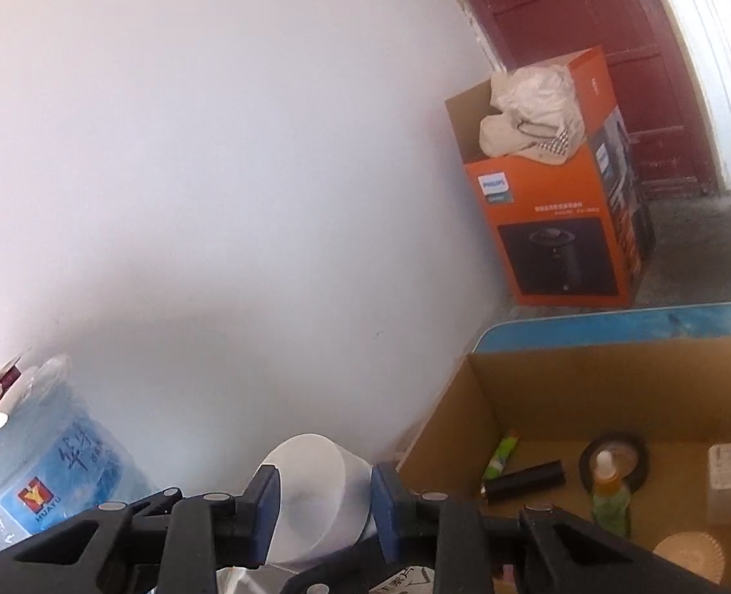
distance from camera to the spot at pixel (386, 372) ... 1225 mm.
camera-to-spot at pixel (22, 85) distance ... 639 mm.
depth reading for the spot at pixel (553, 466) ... 382 mm.
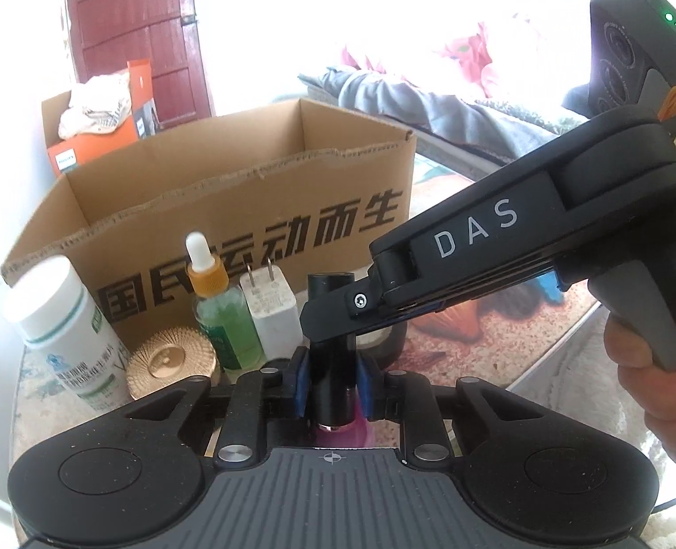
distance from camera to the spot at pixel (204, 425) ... 82 mm.
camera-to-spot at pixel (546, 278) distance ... 261 mm.
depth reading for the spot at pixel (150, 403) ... 77 mm.
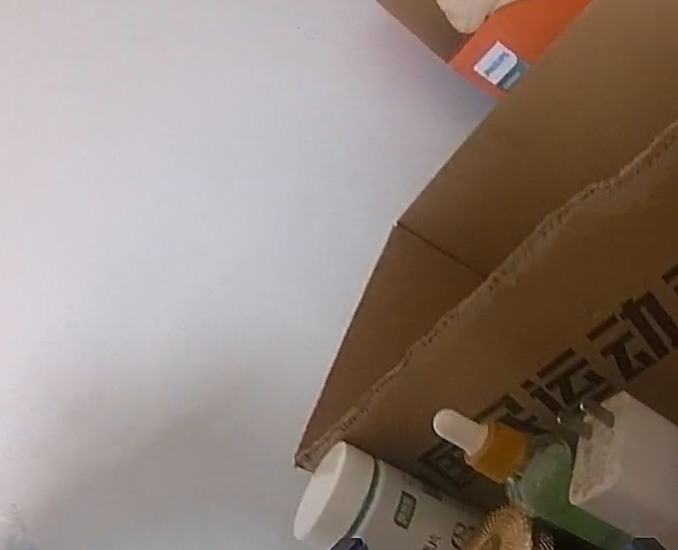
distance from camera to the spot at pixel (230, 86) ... 1365 mm.
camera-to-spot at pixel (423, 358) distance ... 291 mm.
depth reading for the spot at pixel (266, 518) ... 986 mm.
